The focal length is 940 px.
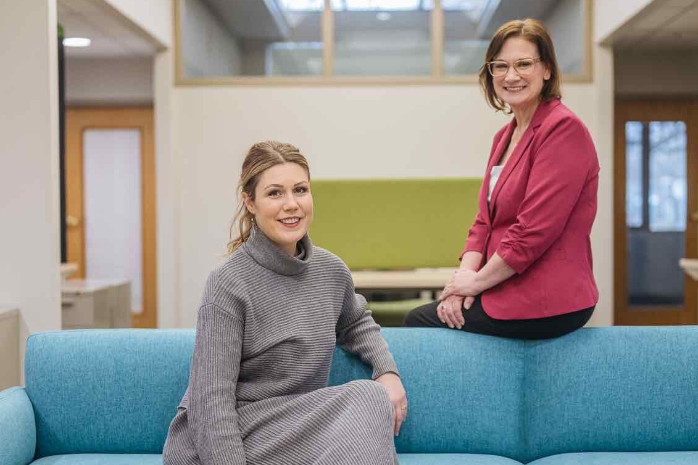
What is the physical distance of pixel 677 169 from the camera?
7199 mm

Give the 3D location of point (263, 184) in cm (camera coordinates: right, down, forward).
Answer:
(-18, -10, 204)

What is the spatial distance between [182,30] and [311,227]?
171 centimetres

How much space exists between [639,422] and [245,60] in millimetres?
4128

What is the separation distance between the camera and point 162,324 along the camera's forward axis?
19.2 ft

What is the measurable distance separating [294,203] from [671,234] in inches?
231

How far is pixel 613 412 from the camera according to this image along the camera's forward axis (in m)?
2.33

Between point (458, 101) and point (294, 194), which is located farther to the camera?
point (458, 101)

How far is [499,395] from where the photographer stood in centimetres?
235

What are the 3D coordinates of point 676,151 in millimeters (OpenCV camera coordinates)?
(2539, -629, 7198)

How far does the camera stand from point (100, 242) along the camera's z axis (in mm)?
7721

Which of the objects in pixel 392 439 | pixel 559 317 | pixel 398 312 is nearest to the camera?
pixel 392 439

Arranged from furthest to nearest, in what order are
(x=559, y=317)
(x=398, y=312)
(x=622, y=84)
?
1. (x=622, y=84)
2. (x=398, y=312)
3. (x=559, y=317)

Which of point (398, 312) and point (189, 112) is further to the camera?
point (189, 112)

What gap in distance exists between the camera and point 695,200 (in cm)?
725

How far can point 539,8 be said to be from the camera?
5.95 m

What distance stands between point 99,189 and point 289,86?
2.58 metres

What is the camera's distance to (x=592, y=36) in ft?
18.8

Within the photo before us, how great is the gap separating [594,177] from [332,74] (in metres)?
3.65

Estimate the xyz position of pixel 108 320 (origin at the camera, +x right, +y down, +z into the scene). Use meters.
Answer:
(-1.26, 0.47, 4.95)

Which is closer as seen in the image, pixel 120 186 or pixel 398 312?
pixel 398 312

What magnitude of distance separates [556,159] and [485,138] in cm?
353

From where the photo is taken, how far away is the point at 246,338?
1994 mm
